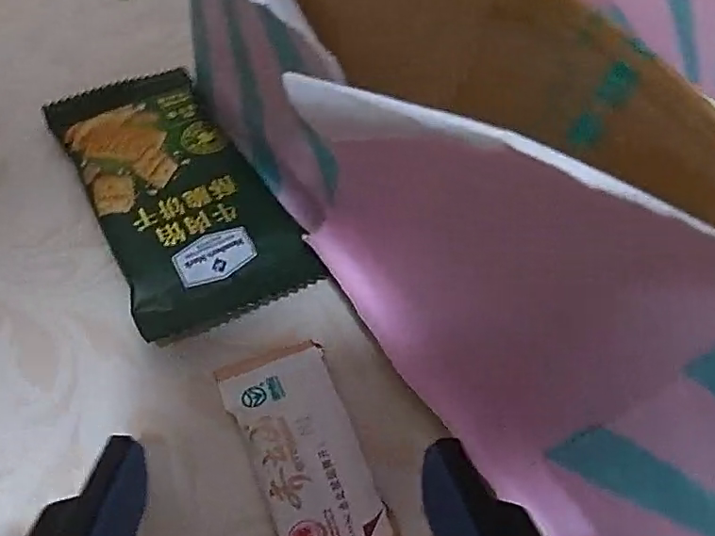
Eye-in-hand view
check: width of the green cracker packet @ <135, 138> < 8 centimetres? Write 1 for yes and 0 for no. 1
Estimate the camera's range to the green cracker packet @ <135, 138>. 6.6 inches.
